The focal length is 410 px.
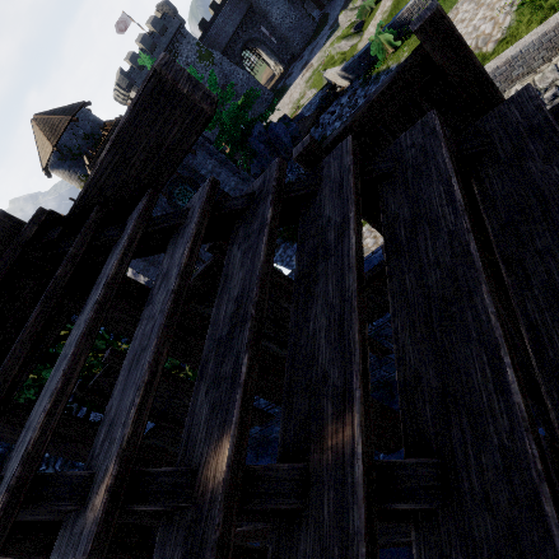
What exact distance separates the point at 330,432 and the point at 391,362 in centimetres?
349

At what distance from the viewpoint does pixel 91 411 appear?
23.3 ft

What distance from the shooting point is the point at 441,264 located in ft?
4.45

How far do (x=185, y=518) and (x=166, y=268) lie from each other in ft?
3.93

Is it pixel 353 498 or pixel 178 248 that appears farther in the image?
pixel 178 248

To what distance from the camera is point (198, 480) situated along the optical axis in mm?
1172

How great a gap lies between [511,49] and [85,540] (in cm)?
1762

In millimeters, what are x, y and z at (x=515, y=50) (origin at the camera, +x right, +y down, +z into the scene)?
(7791, -7473, 13990)

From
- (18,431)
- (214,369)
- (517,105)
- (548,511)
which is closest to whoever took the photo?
(548,511)

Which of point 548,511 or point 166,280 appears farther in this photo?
point 166,280

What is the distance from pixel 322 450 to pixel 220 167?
74.4 ft

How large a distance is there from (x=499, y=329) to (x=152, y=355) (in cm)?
116

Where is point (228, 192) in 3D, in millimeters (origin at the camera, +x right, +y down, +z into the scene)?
(-2782, -4616, 23036)

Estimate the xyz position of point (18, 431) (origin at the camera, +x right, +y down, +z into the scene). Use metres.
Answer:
(-2.70, 1.59, 4.17)

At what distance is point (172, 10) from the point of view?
53.8m

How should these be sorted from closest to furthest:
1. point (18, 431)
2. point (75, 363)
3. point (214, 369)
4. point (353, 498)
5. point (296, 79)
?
point (353, 498)
point (214, 369)
point (75, 363)
point (18, 431)
point (296, 79)

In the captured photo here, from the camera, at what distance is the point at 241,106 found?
2548 cm

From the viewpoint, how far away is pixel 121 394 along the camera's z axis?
1.55 metres

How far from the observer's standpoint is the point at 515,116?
175 centimetres

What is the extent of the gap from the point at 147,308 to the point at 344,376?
1107 mm

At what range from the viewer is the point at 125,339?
8.23 m

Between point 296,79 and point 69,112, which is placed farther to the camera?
point 296,79

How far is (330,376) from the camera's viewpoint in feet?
4.01
